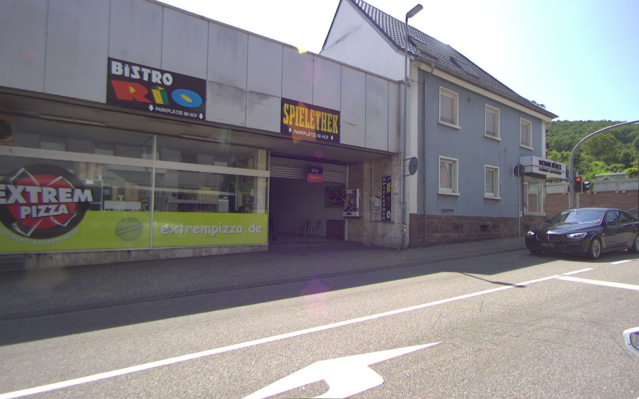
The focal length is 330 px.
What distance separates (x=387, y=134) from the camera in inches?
454

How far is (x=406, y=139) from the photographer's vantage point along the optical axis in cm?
1193

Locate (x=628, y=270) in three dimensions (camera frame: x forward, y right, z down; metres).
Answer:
(7.65, 7.16, 1.55)

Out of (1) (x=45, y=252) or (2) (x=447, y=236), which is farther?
(2) (x=447, y=236)

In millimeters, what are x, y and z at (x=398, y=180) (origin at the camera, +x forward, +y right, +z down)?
(11661, 2731, -729)

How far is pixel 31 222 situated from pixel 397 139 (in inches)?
416

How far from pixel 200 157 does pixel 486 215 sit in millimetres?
12681

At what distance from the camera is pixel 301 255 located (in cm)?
938

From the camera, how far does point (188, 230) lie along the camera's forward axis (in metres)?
9.17

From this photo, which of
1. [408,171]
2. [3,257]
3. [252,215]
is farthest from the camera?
[408,171]

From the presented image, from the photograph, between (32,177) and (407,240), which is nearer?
(32,177)

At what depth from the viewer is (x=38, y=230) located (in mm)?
7416

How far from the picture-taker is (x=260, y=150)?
1046 centimetres

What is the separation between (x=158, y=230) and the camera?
875 centimetres

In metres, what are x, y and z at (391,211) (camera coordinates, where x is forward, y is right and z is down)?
(11.88, 2.52, 0.34)

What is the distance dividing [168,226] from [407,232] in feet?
25.8

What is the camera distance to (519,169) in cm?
1581

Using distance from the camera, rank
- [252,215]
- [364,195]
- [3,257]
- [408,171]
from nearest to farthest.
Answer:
[3,257] → [252,215] → [408,171] → [364,195]

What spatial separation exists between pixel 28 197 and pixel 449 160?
44.9 ft

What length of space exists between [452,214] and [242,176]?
337 inches

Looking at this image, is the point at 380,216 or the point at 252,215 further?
the point at 380,216

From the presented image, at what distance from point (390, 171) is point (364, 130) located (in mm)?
1926

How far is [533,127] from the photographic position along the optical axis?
1801cm
